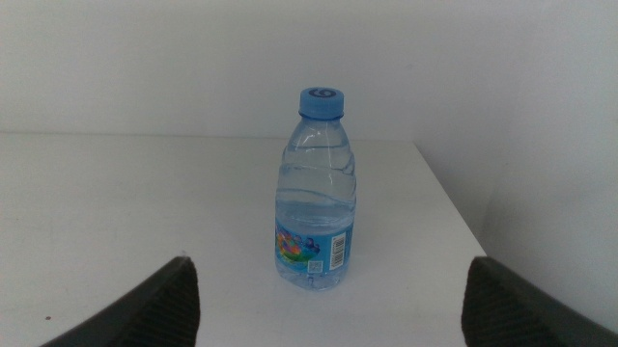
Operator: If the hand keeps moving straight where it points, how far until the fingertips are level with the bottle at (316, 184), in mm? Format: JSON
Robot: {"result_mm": 203}
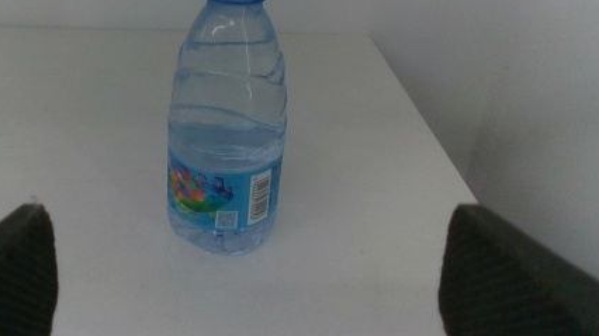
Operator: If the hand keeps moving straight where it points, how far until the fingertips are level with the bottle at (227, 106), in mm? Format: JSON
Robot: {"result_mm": 201}
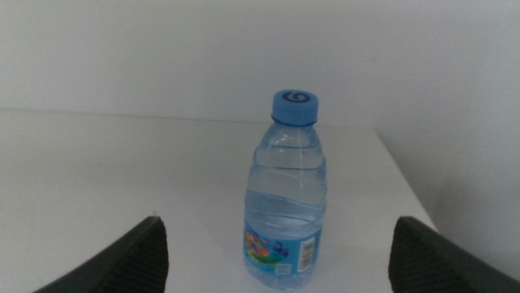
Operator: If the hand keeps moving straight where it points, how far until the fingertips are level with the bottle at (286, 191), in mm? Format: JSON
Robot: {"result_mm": 141}
